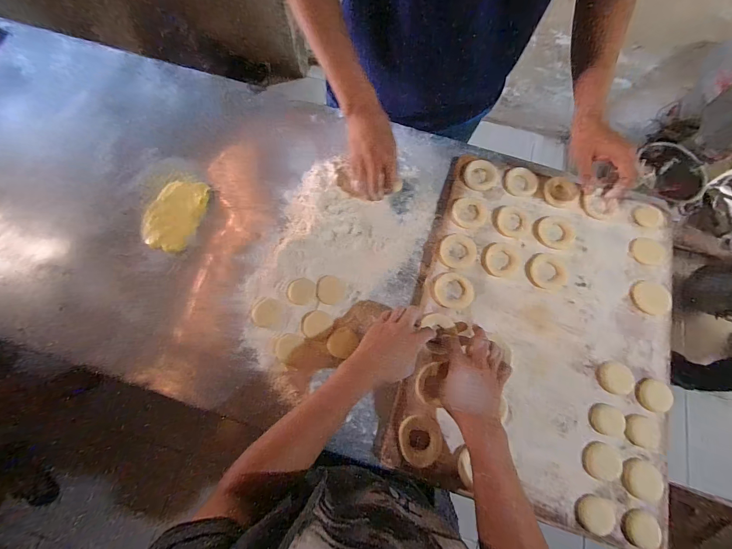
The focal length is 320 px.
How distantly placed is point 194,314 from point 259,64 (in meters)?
1.28

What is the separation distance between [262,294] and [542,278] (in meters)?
0.50

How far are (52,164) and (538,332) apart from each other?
975 millimetres

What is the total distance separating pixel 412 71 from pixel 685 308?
72.96 inches

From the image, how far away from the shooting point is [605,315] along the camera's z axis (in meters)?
0.56

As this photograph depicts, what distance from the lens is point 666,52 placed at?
131.8 cm

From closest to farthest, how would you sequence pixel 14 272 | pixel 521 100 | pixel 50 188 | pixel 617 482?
pixel 617 482 < pixel 14 272 < pixel 50 188 < pixel 521 100

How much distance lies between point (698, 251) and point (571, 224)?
1463 millimetres

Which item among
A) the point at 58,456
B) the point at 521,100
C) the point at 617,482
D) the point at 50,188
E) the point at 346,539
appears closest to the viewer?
the point at 346,539

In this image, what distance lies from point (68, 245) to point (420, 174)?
69.1 cm

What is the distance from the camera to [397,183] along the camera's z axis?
0.66 m

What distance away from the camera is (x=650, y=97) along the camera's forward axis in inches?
54.02

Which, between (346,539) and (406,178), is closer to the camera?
(346,539)

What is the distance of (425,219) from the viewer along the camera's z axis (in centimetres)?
63.5

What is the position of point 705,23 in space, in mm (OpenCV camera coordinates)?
(1293, -955, 1225)

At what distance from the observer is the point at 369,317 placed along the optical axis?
1.872 ft

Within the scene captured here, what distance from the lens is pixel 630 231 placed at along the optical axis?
0.61 meters

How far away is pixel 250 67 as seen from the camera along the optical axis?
1.35 m

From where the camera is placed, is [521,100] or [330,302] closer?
[330,302]

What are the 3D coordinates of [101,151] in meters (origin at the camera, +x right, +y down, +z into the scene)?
(-0.527, -0.244, 0.640)

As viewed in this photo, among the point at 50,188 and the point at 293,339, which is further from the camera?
the point at 50,188

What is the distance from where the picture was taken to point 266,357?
54.1cm

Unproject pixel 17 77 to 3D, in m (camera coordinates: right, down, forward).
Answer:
(-0.764, -0.432, 0.706)
